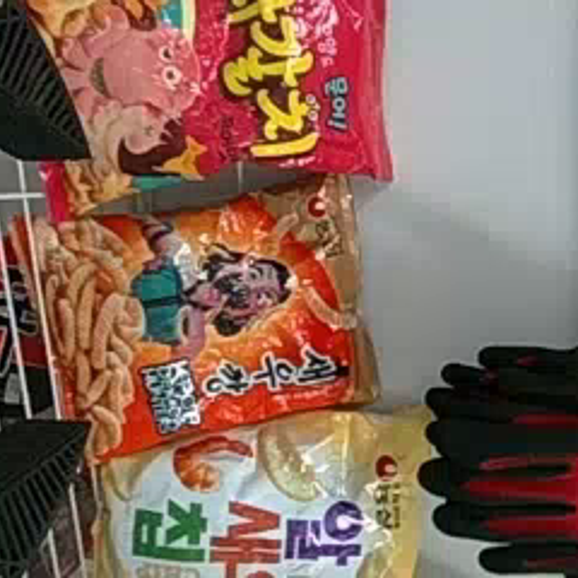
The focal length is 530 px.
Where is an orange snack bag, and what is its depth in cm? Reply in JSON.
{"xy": [201, 299], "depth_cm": 33.1}
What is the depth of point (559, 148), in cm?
32.8
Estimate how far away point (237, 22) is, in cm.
30.4
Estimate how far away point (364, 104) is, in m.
0.326
